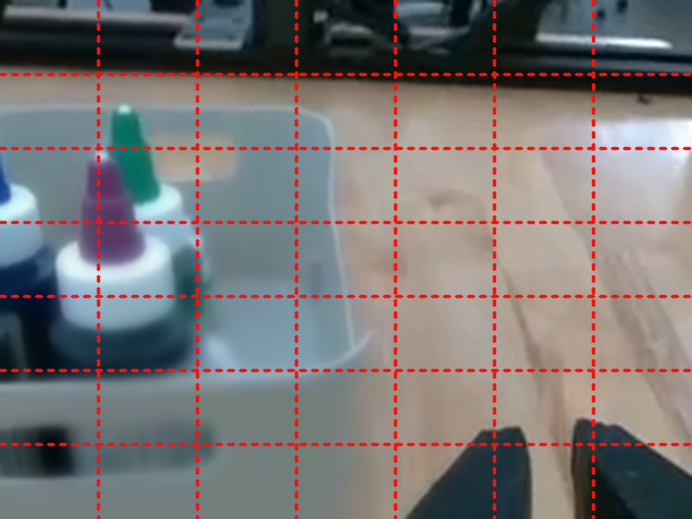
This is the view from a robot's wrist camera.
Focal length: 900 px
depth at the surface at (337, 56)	72.2 centimetres.
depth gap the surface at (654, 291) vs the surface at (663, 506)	35.7 centimetres.
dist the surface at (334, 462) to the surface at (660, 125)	50.6 centimetres.
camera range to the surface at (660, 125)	66.3 centimetres.
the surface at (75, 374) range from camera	23.9 centimetres.
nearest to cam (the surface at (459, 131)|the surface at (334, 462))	The surface at (334, 462).
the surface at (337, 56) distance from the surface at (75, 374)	52.4 centimetres.
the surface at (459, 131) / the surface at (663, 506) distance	57.1 centimetres.
